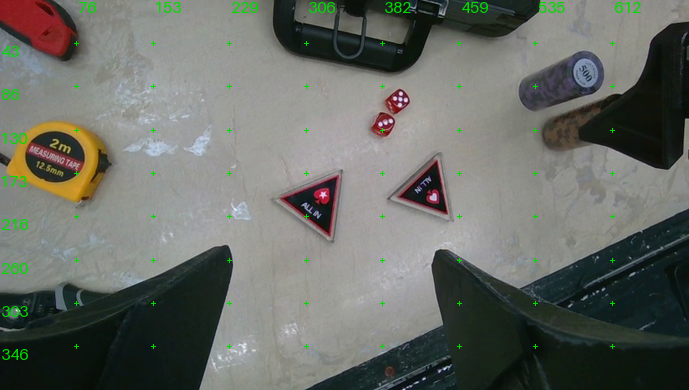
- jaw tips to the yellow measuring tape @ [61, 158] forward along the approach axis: 123 millimetres
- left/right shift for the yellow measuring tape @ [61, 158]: left by 219 millimetres
